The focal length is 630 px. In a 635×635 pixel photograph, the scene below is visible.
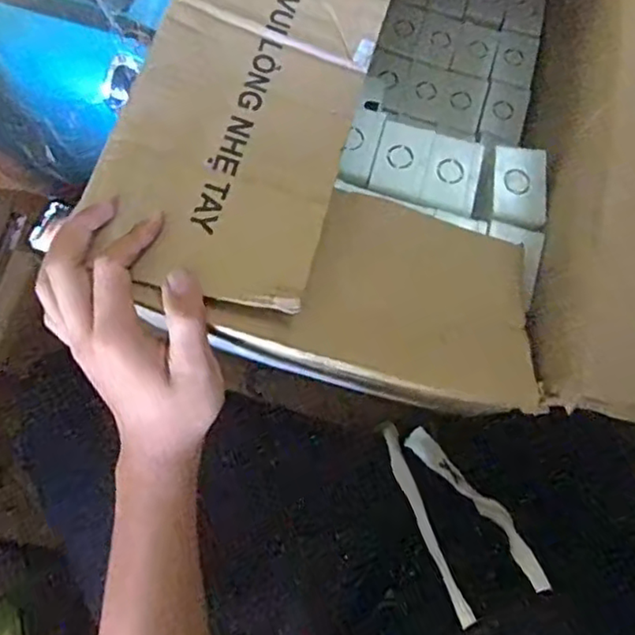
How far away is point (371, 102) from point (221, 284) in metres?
0.281

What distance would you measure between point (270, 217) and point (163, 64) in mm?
129

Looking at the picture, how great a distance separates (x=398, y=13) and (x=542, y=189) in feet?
0.906

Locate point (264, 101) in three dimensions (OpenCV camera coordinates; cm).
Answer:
(-3.6, -15.2, 40.8)

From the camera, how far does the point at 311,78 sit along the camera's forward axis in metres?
0.415

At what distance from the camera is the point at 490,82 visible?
23.46 inches

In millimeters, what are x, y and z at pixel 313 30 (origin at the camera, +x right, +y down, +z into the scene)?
(-3, -210, 418)

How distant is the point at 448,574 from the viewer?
0.451 metres

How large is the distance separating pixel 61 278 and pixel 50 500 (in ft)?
1.873

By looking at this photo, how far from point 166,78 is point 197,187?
80mm

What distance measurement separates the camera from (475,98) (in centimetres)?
59.2

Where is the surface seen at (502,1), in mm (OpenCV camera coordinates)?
(198, -339, 605)

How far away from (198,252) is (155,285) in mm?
32

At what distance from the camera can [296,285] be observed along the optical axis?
36.6 centimetres

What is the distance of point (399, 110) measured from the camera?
58.8 centimetres

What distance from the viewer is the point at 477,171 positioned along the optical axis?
0.466 m

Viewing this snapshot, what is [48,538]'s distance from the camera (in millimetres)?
852

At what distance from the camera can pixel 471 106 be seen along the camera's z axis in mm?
590
